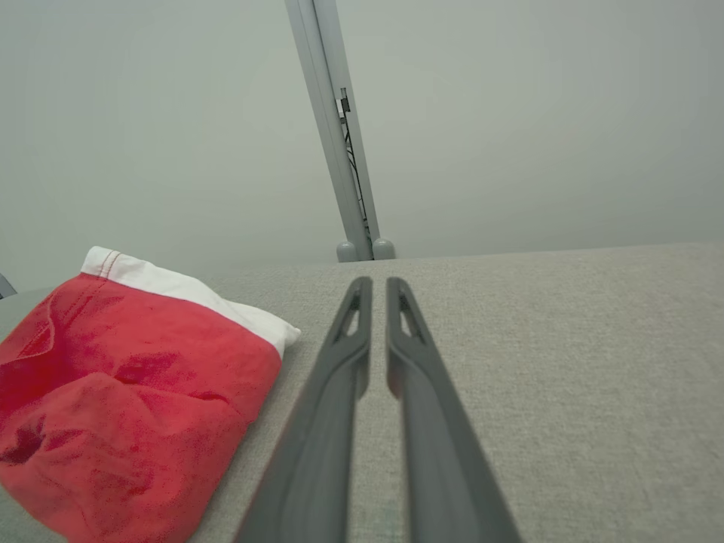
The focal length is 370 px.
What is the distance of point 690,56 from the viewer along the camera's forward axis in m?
0.412

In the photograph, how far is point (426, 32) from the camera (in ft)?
1.539

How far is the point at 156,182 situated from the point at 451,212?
1.766 ft

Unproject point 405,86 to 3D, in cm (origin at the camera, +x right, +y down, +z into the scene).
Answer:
(6.1, -26.2, 51.2)

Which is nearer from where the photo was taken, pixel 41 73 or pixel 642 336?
pixel 642 336

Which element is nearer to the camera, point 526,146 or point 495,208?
point 526,146

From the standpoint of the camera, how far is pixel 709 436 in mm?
163

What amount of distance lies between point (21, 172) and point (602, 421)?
1025 millimetres

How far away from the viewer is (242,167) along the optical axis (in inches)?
25.07

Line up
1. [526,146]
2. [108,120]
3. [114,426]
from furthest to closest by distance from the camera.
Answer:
1. [108,120]
2. [526,146]
3. [114,426]

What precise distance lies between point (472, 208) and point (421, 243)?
0.108 meters

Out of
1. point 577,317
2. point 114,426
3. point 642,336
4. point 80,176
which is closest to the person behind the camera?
point 114,426

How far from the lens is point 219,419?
19.4 centimetres

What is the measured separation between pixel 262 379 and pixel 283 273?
0.647 ft

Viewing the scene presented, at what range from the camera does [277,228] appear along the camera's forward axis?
0.694 meters

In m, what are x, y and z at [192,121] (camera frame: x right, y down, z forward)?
(-0.277, -0.246, 0.610)

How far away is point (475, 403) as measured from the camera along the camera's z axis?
0.204 metres

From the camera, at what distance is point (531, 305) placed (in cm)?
26.7

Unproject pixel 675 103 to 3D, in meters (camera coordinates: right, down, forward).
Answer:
(0.409, -0.220, 0.444)

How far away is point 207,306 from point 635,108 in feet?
1.851

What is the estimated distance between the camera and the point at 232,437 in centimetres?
20.0

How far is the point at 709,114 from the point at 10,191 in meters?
1.245
